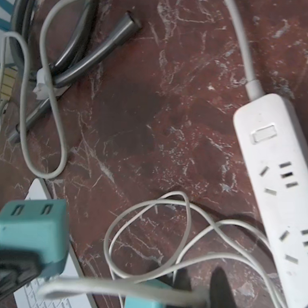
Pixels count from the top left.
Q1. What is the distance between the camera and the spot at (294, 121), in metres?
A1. 0.174 meters.

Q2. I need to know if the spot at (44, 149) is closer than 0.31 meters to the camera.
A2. No.

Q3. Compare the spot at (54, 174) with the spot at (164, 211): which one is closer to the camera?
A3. The spot at (164, 211).

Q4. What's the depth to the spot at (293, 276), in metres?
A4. 0.169 meters.

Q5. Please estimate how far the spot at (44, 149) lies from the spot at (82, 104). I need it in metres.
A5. 0.102 meters.

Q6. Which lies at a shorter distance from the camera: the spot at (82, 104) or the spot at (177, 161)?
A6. The spot at (177, 161).

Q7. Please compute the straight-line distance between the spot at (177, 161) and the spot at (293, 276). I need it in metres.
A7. 0.135 meters.

